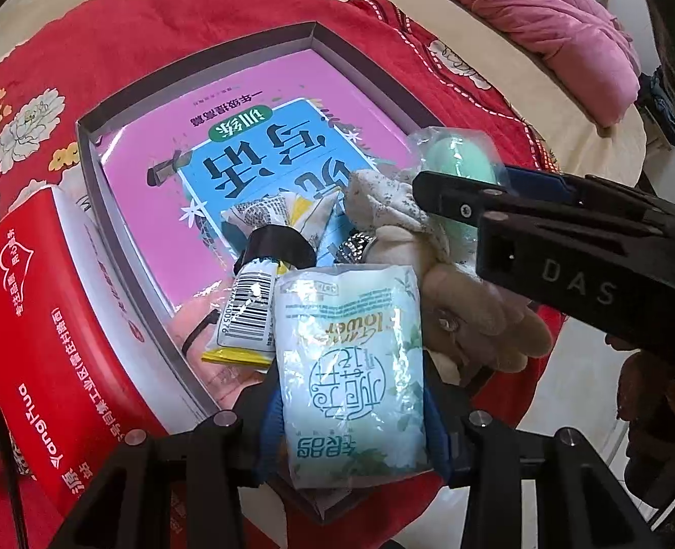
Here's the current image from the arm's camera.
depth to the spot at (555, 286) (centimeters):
6.4
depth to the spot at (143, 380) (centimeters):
8.9
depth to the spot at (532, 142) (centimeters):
25.3
